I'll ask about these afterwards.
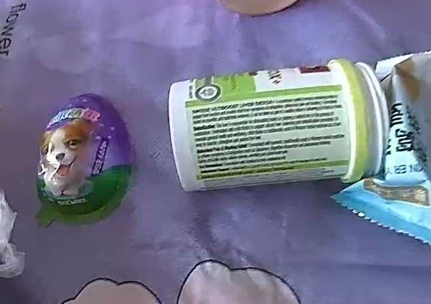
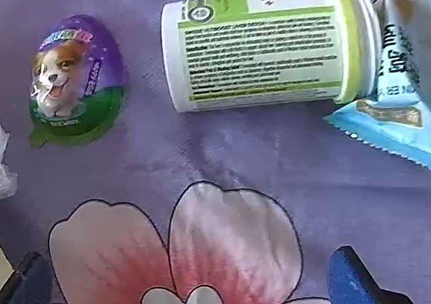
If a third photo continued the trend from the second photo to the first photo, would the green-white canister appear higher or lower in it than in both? lower
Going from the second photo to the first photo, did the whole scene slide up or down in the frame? down
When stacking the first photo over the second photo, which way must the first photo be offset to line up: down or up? up
